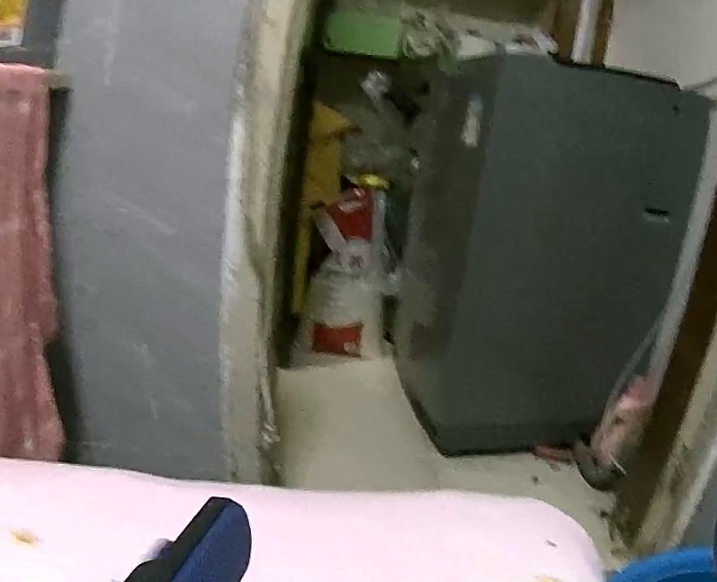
<question>What's the range from the camera to the grey fridge at [555, 240]? Give it in millimetres.</question>
<answer>1013 millimetres.</answer>
<question>From where this photo was taken, how far away is the spot at [577, 260]? Give it in millimetres.</question>
<answer>1031 millimetres.</answer>
<question>I'm trying to figure out if the spot at [604, 165] or the spot at [577, 417] is closer to the camera. Which?</question>
<answer>The spot at [604, 165].</answer>
